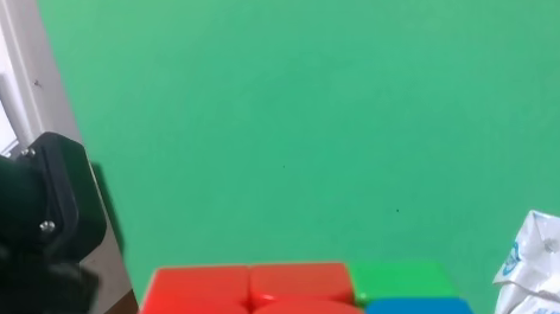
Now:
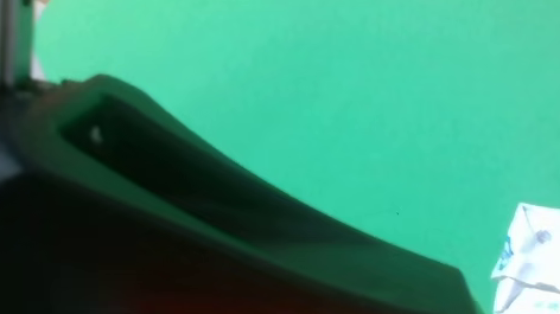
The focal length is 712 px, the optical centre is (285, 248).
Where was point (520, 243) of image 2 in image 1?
[527, 250]
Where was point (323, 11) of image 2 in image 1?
[341, 1]
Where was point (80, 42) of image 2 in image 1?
[89, 8]
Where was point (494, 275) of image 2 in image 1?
[497, 280]
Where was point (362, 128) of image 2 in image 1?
[370, 122]
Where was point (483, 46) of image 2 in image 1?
[499, 52]
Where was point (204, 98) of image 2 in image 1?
[212, 77]
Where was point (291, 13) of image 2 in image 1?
[308, 0]
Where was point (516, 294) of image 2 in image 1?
[519, 300]
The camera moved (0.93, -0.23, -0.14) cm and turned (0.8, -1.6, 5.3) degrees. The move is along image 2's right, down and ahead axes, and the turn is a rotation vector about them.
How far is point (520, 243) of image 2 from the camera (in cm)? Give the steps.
Match in image 1: (527, 250)
Lens distortion: small
Corrected for the turn = (527, 250) rotated by (-0.8, 1.6, -5.3) degrees = (549, 236)
Parallax in x = 549 - 520 = 29 px
Pixels from centre = 549 - 285 = 264 px
Depth = (focal length × move right - pixels from centre × move ahead) / parallax = (712 × 0.93 - 264 × (-0.14)) / 29 = (662.16 - (-36.96)) / 29 = 699.12 / 29 = 24.1 cm
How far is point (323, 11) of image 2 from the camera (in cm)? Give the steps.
Match in image 1: (341, 1)
Lens distortion: small
Corrected for the turn = (341, 1) rotated by (-0.8, 1.6, -5.3) degrees = (338, 7)
Parallax in x = 338 - 323 = 15 px
Pixels from centre = 338 - 285 = 53 px
Depth = (focal length × move right - pixels from centre × move ahead) / parallax = (712 × 0.93 - 53 × (-0.14)) / 15 = (662.16 - (-7.42)) / 15 = 669.58 / 15 = 44.6 cm
